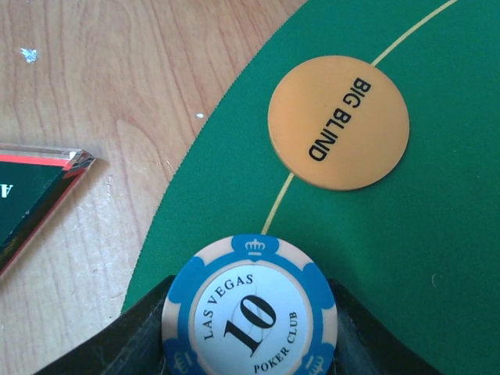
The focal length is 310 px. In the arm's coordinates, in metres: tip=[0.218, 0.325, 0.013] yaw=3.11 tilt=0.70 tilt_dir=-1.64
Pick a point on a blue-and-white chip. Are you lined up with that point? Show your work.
Blue-and-white chip: at (250, 308)
Going straight down, the gripper lands at: (254, 290)
Gap right in the image ≈ -0.001 m
Gap up in the image ≈ -0.001 m
Image right, in the arm's axes = (cos(yaw), sin(yaw)) = (cos(3.11), sin(3.11)) = (-1.000, 0.032)
Image up, in the arm's axes = (-sin(yaw), cos(yaw)) = (-0.032, -1.000)
Move = gap right × image right + gap up × image up = -0.001 × (-1.000, 0.032) + (-0.001) × (-0.032, -1.000) = (0.001, 0.001) m
Goal = tip + move = (0.218, 0.325) + (0.001, 0.001) = (0.219, 0.326) m
Distance to move = √(0.001² + 0.001²) = 0.001 m
Lined up (within 0.02 m)? 0.001 < 0.02, so yes
